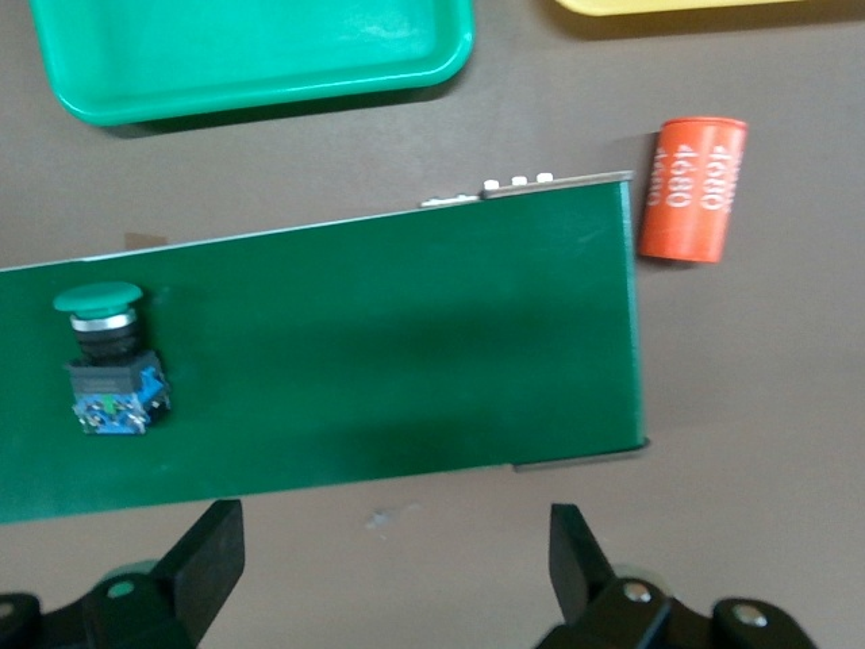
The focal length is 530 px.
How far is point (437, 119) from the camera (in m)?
0.33
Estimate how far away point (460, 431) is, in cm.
29.7
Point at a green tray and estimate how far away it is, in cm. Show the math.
Location: (127, 61)
Edges: (45, 62), (464, 62)
Size in the image = 464 - 45 = 419 px
Physical size ≈ 24.6 cm
Distance = focal length × physical size / size in the image = 530 × 24.6 / 419 = 31.1 cm
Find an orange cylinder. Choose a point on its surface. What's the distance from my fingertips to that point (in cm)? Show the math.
Where the fingertips would meet: pixel (401, 517), depth ≈ 16.4 cm
Orange cylinder: pixel (698, 156), depth ≈ 29.7 cm
Ahead = object depth - fingertip depth = 29.7 - 16.4 = 13.3 cm
Right of the fingertips ≈ 16.1 cm
Down from the fingertips ≈ -15.7 cm
Total distance = √(ahead² + right² + down²) = √(13.3² + 16.1² + (-15.7)²) = 26.1 cm
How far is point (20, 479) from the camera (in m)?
0.31
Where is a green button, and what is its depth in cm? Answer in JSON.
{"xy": [106, 298], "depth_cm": 27.1}
